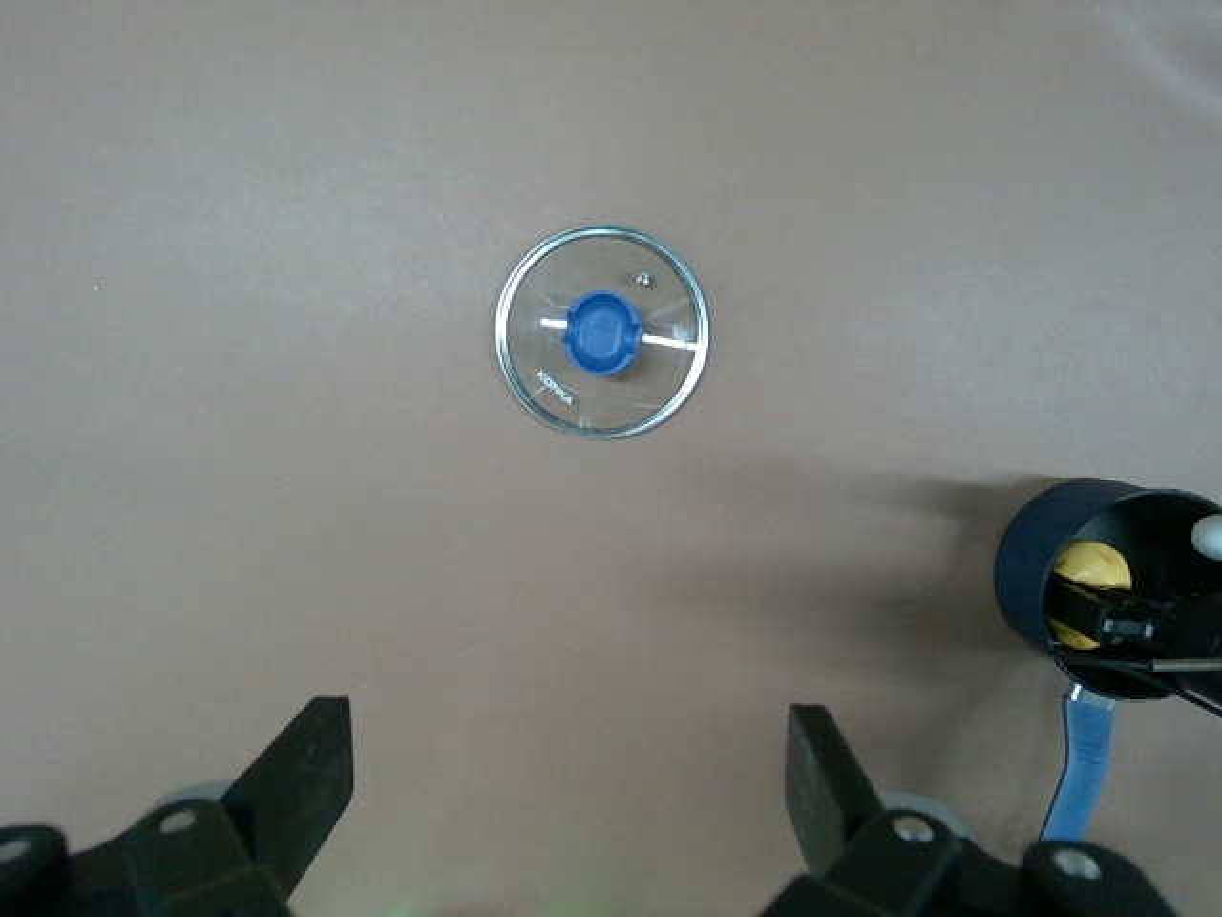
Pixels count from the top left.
**Width across the lid at 600,314, please. Measure in metres.**
0.171 m.

**Let me know the depth of the lid at 600,314. Measure in metres.**
0.549 m.

